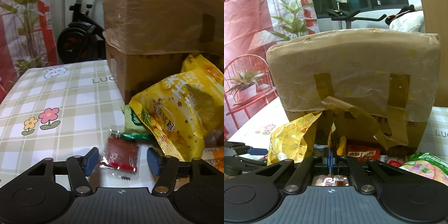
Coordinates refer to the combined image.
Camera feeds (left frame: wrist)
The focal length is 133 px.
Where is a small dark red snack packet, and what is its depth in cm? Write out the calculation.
Position in the image: (120, 155)
Opposite edges: (104, 151), (137, 157)
Apparent size = √((137 − 104)² + (157 − 151)²) = 34 px
Actual size ≈ 4.2 cm
Depth = focal length × actual size ÷ apparent size = 133 × 4.2 ÷ 34 = 16.4 cm
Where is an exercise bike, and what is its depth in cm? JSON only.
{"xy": [78, 39], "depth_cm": 99.4}
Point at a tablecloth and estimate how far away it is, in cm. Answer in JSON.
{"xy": [54, 98], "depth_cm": 25.6}
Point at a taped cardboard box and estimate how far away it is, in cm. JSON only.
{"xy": [160, 34], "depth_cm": 13.7}
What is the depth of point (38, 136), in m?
0.192
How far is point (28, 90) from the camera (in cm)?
28.4
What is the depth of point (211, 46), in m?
0.150
